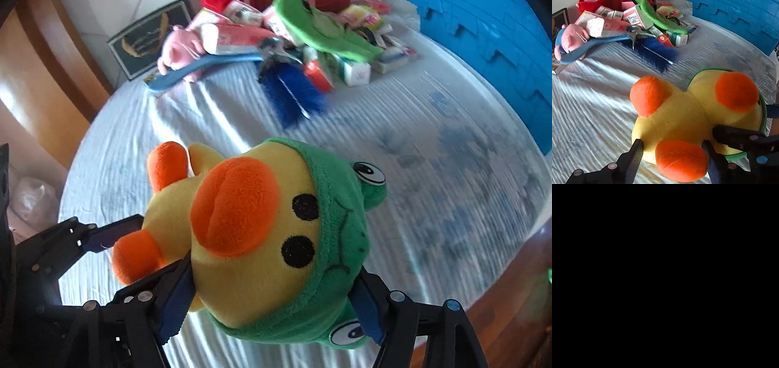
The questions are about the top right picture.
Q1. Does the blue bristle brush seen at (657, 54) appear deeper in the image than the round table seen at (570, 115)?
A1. yes

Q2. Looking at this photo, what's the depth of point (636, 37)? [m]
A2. around 0.307 metres

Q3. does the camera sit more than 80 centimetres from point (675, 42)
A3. no

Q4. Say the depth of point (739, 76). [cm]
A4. around 10.4 centimetres

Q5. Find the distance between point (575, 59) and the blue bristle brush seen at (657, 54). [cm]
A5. around 18.8 centimetres

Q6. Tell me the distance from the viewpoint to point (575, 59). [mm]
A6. around 203 millimetres

